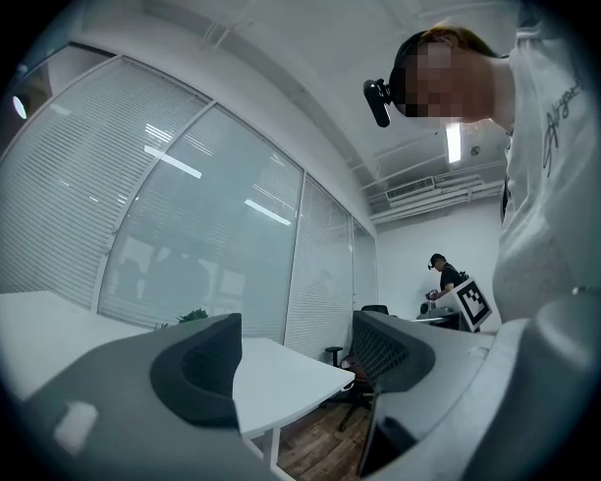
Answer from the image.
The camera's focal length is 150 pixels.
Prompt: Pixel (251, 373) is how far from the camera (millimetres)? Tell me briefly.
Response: Along the camera's viewing axis, pixel (251, 373) is 372 millimetres out.

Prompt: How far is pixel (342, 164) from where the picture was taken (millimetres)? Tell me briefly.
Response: The range from the camera to pixel (342, 164) is 2342 millimetres.

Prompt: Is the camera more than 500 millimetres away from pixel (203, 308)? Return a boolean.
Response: true

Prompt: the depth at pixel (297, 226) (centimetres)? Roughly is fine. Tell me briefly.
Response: The distance between the lens and pixel (297, 226) is 124 centimetres.

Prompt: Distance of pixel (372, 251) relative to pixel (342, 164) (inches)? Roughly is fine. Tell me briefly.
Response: Between pixel (342, 164) and pixel (372, 251), the distance is 65 inches.

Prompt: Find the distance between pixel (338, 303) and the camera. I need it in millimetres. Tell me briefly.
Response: In camera coordinates, pixel (338, 303) has a depth of 1453 millimetres.

